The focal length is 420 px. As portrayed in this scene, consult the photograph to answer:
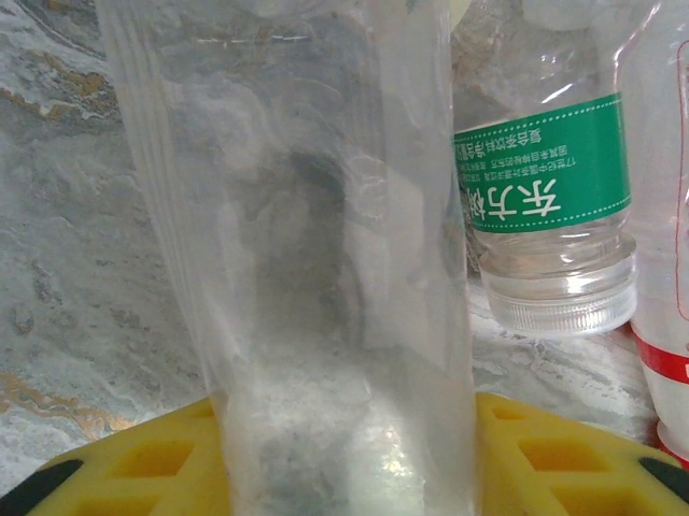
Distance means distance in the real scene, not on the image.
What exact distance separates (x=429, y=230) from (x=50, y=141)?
10.9 centimetres

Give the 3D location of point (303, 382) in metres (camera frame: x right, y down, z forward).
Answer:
(-0.015, 0.038, 0.131)

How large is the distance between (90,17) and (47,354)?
86 millimetres

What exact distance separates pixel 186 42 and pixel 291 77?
2.9 cm

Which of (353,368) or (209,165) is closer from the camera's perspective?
(209,165)

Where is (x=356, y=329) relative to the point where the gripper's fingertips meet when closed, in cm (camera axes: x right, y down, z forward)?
(0.1, -1.2, 4.2)

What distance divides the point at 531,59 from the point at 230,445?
151 mm

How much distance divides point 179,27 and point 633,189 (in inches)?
5.63

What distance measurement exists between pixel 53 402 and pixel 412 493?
11.7cm

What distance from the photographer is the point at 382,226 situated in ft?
0.442

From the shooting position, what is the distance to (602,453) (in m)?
0.064

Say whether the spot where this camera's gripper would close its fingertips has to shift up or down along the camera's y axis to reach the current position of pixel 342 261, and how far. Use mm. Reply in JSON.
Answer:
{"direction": "up", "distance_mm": 34}

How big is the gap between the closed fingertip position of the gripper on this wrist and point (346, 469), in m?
0.058

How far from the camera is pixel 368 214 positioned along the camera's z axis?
133 millimetres

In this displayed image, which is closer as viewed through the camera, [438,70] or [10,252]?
[10,252]

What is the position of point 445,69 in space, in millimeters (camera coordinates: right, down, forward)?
(31, -61, 136)

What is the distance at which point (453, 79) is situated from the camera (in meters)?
0.137

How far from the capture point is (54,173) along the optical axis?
10.5 cm

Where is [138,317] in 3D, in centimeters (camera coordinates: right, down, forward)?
(-5.8, 1.6, 11.4)

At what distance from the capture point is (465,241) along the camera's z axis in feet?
0.471

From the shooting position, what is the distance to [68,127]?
0.343 ft

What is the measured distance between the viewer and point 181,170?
0.374 ft

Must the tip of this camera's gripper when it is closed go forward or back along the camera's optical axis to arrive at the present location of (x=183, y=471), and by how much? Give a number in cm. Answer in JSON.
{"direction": "back", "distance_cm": 3.2}

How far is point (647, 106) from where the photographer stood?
0.119 metres
